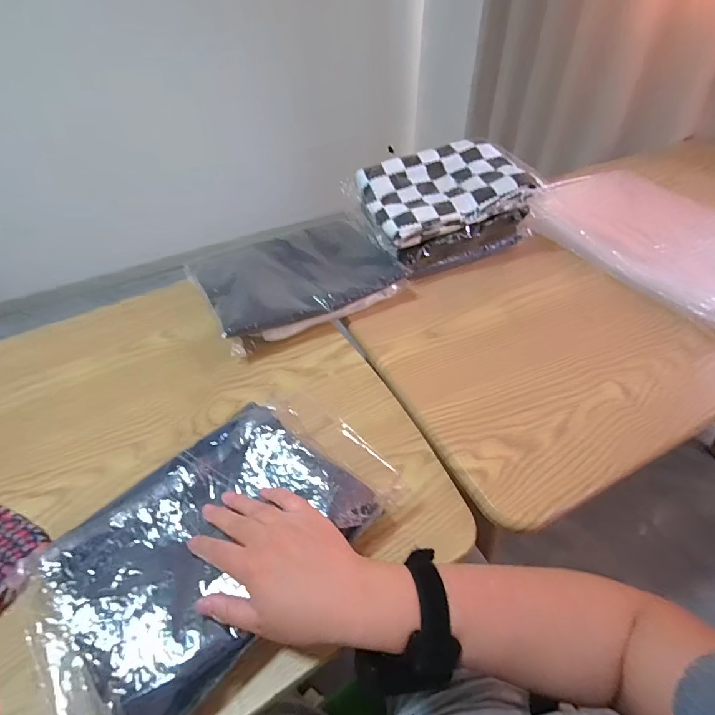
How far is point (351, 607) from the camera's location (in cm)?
27.5

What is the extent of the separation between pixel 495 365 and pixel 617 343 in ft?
0.556

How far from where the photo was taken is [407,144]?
7.567 feet

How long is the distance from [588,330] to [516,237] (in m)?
0.221

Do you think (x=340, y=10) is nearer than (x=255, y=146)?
Yes

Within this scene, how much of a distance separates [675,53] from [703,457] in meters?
1.162

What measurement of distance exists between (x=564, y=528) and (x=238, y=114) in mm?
2456

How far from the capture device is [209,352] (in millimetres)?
571

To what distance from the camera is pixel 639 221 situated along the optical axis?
75.6cm

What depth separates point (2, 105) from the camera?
179.3 cm

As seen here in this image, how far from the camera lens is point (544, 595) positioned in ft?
0.941

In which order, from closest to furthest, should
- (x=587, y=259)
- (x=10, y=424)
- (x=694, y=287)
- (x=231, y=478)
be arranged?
1. (x=231, y=478)
2. (x=10, y=424)
3. (x=694, y=287)
4. (x=587, y=259)

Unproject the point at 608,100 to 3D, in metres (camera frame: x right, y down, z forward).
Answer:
(0.735, -0.753, 1.180)

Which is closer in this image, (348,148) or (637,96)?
(637,96)

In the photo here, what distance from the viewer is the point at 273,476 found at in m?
0.373

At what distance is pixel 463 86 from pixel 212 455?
2221 mm

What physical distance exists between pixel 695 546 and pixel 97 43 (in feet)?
10.249

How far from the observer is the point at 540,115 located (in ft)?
4.516

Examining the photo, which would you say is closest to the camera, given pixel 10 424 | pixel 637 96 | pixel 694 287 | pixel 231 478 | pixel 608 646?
pixel 608 646

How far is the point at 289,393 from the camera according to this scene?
0.511 meters

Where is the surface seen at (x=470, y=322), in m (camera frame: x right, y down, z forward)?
(0.171, -0.052, 0.610)

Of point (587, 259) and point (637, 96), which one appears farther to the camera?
point (637, 96)

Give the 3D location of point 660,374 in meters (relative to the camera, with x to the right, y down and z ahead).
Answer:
(0.387, 0.021, 0.515)
